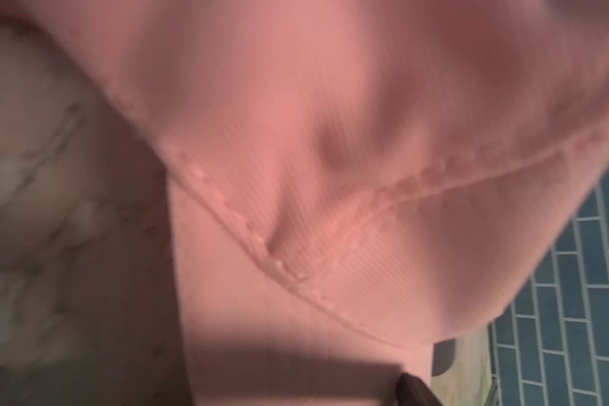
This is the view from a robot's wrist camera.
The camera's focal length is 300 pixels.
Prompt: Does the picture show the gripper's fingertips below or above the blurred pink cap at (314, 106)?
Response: Below.

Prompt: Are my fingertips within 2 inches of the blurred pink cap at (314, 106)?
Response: Nope.

